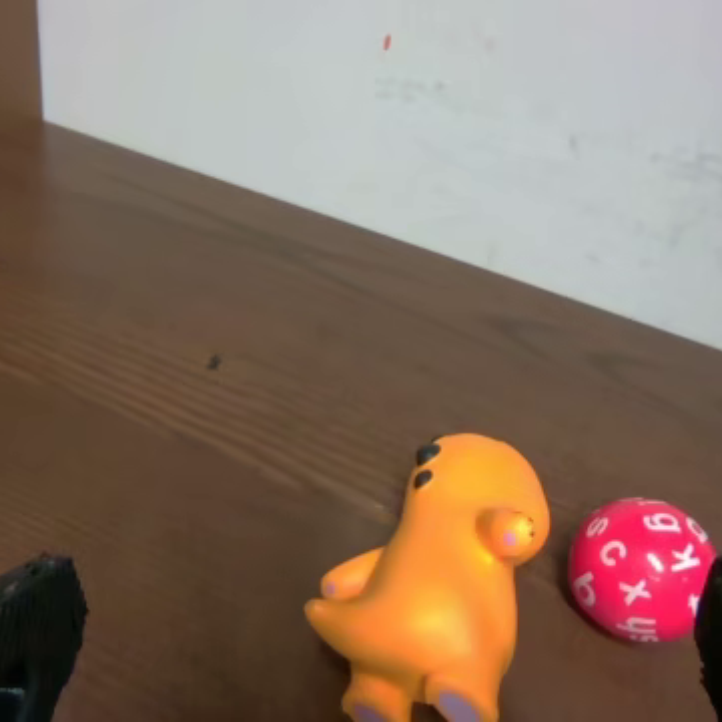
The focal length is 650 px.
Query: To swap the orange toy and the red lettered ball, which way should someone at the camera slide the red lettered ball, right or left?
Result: left
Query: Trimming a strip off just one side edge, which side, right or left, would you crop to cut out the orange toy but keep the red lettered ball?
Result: left
